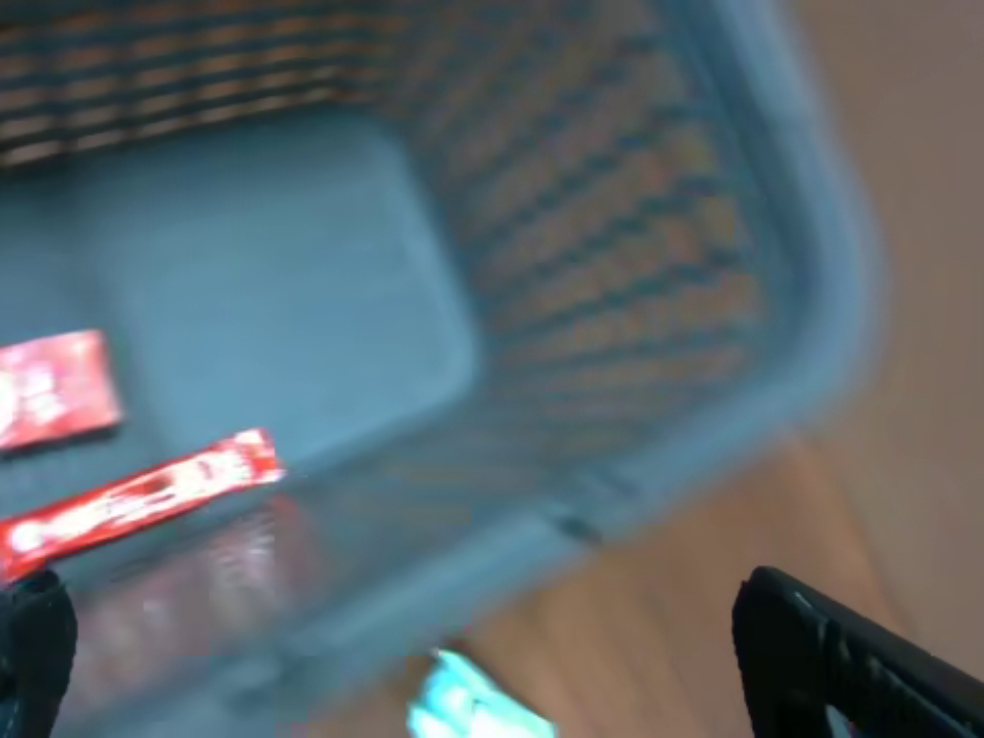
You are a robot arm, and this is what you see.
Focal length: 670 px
<question>Distance between end-effector fingertips and the basket located at column 454, row 236?
(a) 67.1 centimetres (b) 197.5 centimetres (c) 115.1 centimetres (d) 39.1 centimetres</question>
<answer>(d) 39.1 centimetres</answer>
<question>Say how far the tool tip is from the teal packet located at column 462, row 708.
(a) 37.4 centimetres (b) 72.7 centimetres (c) 274.9 centimetres (d) 141.4 centimetres</question>
<answer>(a) 37.4 centimetres</answer>
